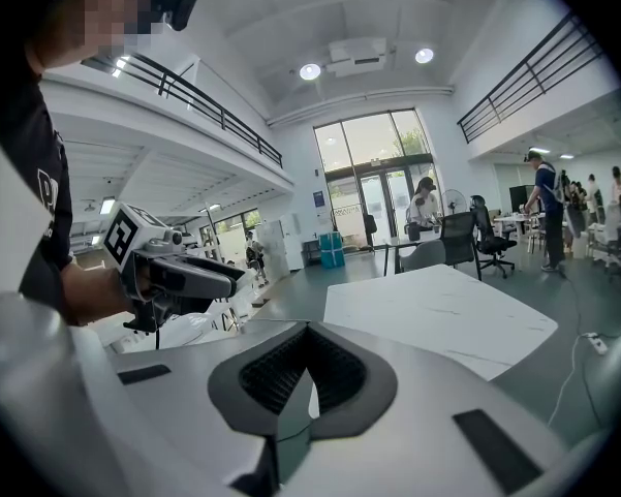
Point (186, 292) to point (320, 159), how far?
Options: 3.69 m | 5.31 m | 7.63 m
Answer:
5.31 m
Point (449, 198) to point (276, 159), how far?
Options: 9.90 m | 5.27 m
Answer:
5.27 m
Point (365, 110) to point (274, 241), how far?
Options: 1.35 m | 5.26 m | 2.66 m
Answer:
5.26 m
